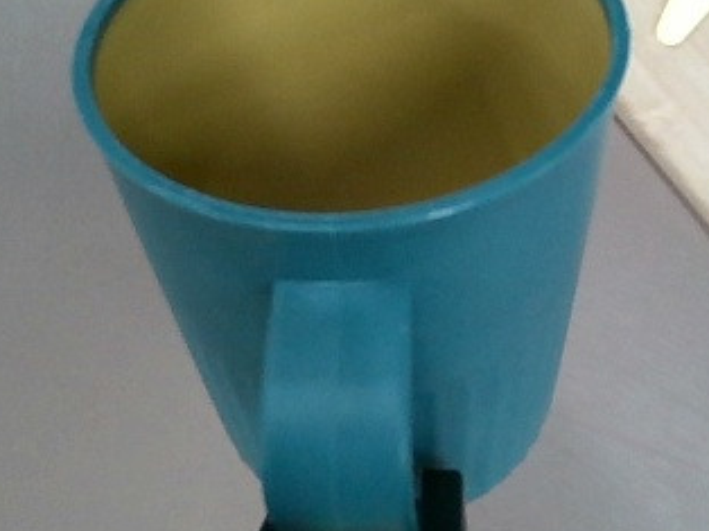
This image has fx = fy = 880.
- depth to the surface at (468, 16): 15 cm.
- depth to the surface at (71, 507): 39 cm.
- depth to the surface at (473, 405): 14 cm.
